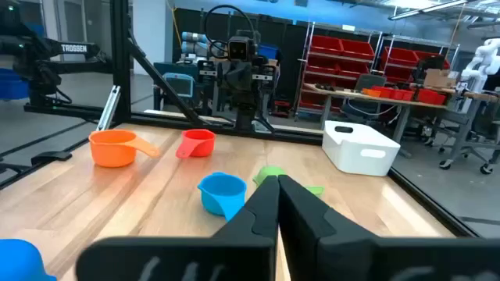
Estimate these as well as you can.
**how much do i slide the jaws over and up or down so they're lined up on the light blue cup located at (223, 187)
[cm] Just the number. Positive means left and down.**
[+5.7, +16.3]

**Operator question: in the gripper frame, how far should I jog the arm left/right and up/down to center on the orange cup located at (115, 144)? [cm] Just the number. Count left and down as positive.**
[+25.6, +10.8]

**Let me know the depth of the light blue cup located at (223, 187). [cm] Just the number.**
42.1

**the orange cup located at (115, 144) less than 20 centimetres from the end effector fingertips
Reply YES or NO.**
NO.

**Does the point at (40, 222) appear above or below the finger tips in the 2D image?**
Below.

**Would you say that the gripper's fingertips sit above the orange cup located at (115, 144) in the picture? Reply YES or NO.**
NO.

